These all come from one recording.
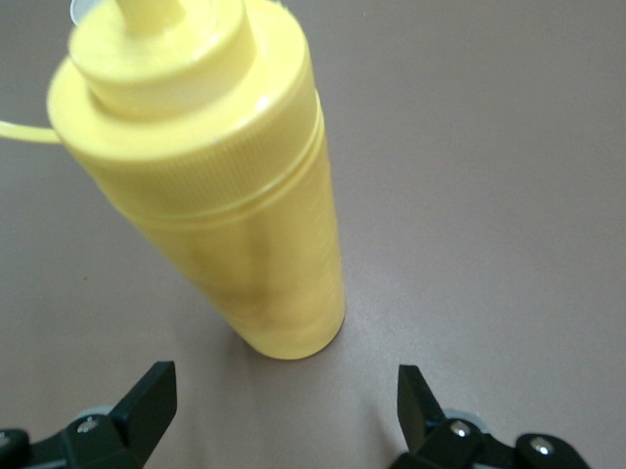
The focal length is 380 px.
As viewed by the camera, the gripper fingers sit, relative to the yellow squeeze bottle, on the right.
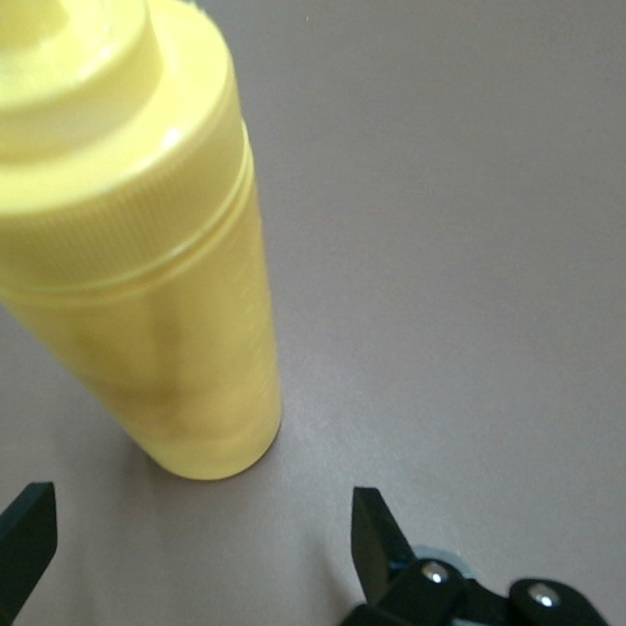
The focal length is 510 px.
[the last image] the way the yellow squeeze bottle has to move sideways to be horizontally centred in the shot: right.
